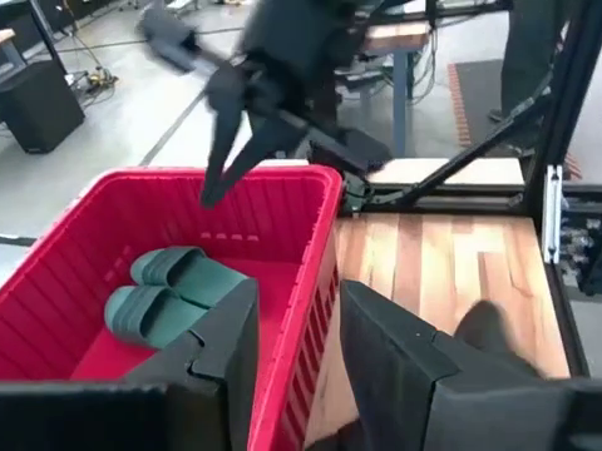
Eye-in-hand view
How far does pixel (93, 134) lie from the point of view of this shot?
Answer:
330.3 centimeters
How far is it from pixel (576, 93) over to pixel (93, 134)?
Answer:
349.6 centimeters
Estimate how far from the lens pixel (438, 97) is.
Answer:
298.2 centimeters
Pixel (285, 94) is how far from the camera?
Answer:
25.7 centimeters
